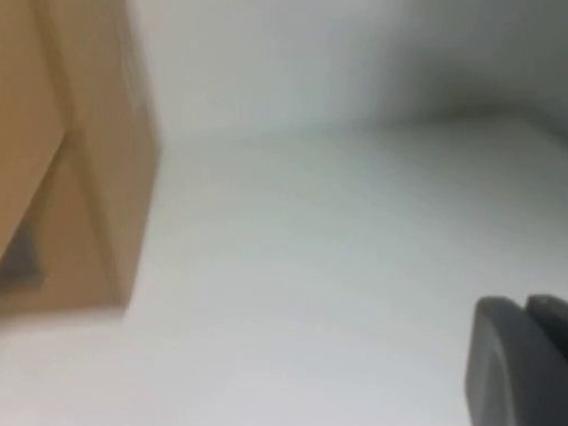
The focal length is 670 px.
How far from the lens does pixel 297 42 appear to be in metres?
0.70

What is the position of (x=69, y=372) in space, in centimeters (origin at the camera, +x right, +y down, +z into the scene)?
(-13.3, 9.9, 41.5)

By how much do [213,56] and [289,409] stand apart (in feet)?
1.42

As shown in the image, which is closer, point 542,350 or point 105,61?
point 542,350

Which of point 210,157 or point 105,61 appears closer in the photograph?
point 105,61

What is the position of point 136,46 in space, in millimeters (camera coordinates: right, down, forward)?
(-142, -160, 643)

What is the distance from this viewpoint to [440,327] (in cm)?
42.8

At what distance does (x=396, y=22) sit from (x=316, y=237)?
11.24 inches

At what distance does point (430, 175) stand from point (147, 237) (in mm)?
264

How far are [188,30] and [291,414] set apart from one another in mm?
443

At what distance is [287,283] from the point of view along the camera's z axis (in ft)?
1.59

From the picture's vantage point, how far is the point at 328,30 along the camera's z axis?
2.292 ft

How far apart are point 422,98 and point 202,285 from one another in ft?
1.24

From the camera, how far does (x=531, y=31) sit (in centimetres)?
71.7

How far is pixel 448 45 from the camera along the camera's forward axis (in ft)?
2.36

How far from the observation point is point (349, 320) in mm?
440

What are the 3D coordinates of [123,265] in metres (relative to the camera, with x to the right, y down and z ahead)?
(-0.115, 0.038, 0.478)

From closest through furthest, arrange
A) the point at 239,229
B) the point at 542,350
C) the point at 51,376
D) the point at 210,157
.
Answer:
the point at 542,350 → the point at 51,376 → the point at 239,229 → the point at 210,157

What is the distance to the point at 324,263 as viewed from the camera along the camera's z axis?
1.657ft

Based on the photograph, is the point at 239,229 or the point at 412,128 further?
the point at 412,128

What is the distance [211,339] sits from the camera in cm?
43.4

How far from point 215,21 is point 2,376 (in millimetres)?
411

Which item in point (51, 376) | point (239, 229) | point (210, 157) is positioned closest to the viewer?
point (51, 376)
